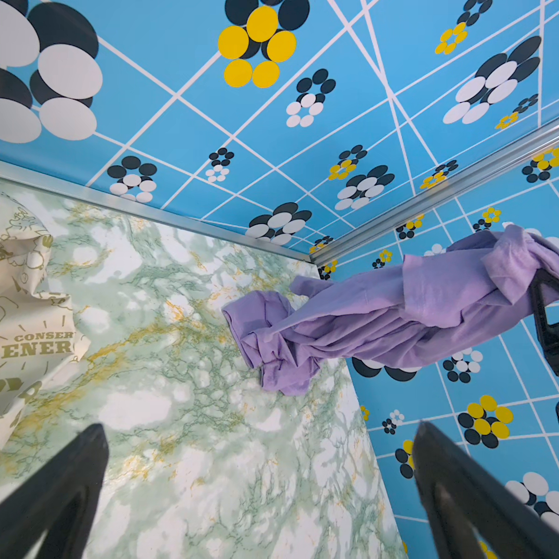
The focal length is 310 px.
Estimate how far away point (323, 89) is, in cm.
40.8
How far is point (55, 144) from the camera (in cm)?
37.4
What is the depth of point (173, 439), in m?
0.372
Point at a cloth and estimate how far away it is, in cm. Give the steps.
Position in the image: (402, 315)
Endpoints: (395, 266), (420, 366)
Span in pixels = √((420 − 395)² + (366 − 266)²) = 103 px
Real span ≈ 13.6 cm
Distance = focal length × real span ÷ span in pixels = 310 × 13.6 ÷ 103 = 40.9 cm
